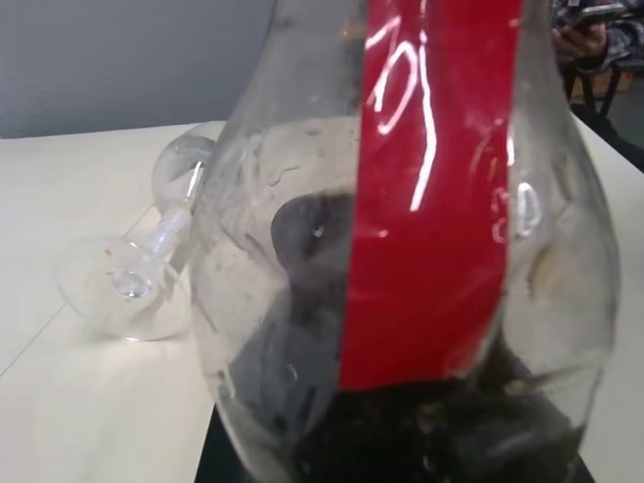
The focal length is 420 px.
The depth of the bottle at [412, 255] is 2.2 inches.
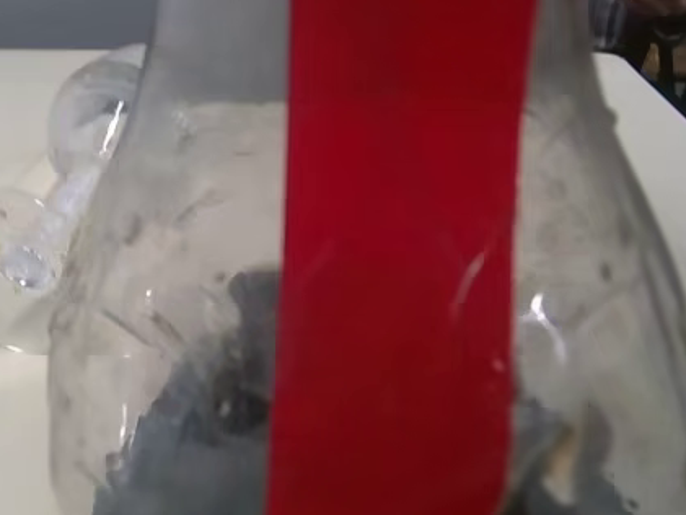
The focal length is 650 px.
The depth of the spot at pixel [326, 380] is 3.1 inches.
